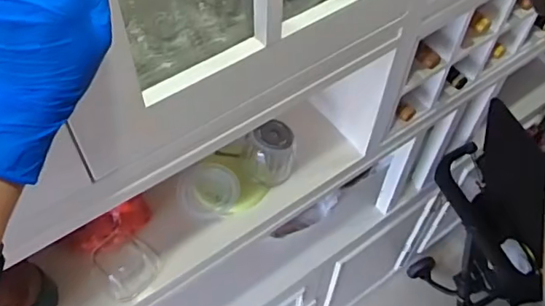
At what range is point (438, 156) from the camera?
1350mm

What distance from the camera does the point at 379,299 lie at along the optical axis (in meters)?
2.167

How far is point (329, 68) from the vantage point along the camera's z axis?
0.688 meters

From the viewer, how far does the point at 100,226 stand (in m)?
0.858

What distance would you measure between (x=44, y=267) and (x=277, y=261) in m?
0.660

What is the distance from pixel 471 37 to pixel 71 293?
0.810 meters

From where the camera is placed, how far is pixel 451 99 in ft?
3.605

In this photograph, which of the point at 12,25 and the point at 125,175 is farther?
the point at 125,175

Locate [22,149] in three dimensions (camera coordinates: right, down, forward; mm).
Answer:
(-163, -2, 350)

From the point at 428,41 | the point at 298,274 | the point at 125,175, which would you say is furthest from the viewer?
the point at 298,274

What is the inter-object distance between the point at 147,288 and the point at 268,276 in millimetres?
531

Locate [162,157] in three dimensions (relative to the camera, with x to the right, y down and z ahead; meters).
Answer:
(-0.129, 0.005, 0.632)

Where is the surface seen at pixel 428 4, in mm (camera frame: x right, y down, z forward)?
(215, -205, 739)

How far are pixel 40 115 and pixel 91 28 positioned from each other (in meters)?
0.066

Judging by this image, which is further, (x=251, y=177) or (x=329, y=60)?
(x=251, y=177)

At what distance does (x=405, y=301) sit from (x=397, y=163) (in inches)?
43.20

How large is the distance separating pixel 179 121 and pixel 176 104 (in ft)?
0.066

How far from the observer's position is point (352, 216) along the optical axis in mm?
1397

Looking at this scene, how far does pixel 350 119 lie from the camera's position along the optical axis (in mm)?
974

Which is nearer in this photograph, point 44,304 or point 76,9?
point 76,9

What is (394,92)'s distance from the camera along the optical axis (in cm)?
87.5

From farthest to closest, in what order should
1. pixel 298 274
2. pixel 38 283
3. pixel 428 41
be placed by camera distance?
pixel 298 274 > pixel 428 41 > pixel 38 283

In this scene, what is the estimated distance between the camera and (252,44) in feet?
1.901
